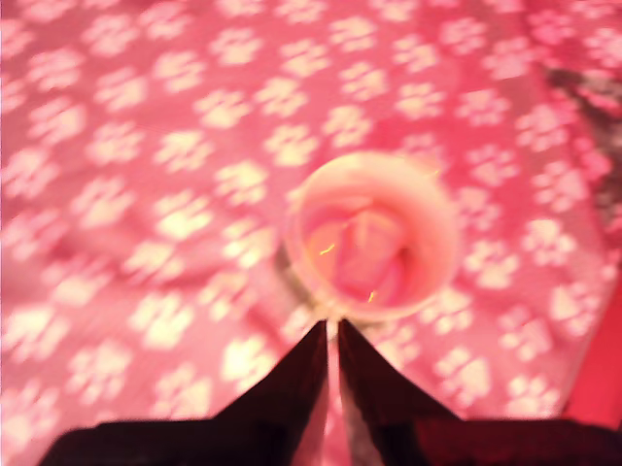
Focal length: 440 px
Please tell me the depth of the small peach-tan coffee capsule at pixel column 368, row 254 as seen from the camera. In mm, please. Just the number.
250
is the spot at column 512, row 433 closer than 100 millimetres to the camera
yep
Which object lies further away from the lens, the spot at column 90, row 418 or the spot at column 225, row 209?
spot at column 225, row 209
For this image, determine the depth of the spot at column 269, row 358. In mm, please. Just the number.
257
